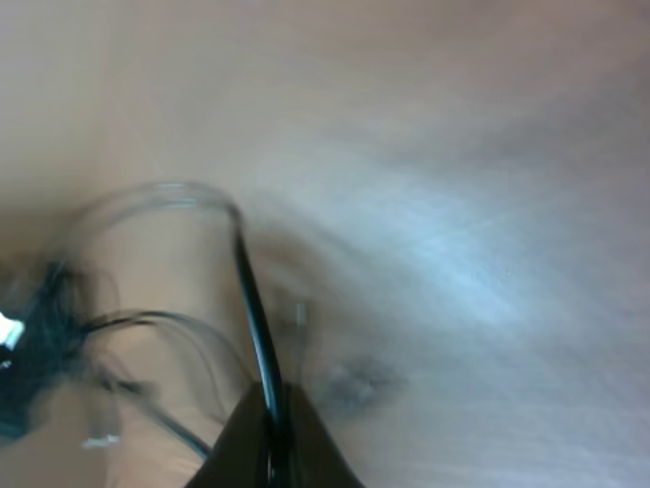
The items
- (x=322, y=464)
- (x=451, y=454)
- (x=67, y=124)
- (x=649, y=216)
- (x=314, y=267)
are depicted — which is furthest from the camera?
(x=67, y=124)

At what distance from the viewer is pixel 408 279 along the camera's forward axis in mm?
180

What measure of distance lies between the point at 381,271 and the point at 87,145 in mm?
653

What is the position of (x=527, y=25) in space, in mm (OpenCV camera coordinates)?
(60, -65, 137)

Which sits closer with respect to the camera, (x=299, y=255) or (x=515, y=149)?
(x=515, y=149)

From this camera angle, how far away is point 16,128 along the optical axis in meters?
0.657

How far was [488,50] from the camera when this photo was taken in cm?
14.7

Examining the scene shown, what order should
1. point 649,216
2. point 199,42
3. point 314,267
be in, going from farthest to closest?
point 199,42
point 314,267
point 649,216

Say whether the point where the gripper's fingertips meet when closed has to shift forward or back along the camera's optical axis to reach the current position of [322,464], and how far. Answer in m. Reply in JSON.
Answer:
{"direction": "back", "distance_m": 0.033}

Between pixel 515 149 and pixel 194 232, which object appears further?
pixel 194 232

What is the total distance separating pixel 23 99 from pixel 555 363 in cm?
74.3

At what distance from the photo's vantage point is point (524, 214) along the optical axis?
0.143 meters

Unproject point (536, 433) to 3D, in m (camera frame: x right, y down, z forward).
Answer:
(0.066, 0.059, 0.145)

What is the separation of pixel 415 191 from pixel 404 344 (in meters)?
0.062

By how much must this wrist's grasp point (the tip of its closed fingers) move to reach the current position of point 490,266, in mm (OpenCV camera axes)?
(65, -27, 58)

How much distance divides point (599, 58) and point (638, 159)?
2.9cm

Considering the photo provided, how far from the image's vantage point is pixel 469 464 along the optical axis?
0.165 meters

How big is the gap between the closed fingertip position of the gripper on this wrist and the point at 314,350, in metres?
0.140

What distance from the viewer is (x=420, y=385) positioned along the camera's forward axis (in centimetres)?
18.0

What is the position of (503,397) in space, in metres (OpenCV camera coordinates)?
(0.059, 0.051, 0.153)

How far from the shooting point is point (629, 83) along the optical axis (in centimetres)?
12.0

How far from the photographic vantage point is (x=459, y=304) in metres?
0.163

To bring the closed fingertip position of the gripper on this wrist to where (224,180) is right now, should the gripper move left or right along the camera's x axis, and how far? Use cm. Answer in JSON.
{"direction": "left", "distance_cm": 6.0}

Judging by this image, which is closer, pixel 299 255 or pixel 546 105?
pixel 546 105

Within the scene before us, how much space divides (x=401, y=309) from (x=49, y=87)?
0.658 meters

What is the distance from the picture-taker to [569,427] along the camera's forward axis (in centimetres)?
13.7

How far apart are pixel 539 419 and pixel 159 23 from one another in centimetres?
40.5
